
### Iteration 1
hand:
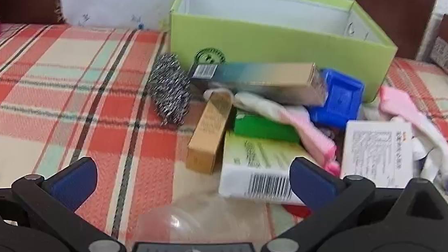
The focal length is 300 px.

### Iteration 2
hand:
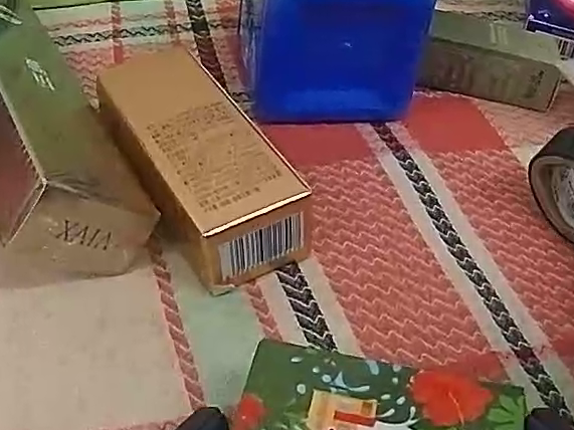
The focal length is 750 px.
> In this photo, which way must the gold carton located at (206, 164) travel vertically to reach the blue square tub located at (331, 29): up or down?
up
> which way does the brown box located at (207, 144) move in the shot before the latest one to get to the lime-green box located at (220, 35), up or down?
up
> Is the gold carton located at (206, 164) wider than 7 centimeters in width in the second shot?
Nope
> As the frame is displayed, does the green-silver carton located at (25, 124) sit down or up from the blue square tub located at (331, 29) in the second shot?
down
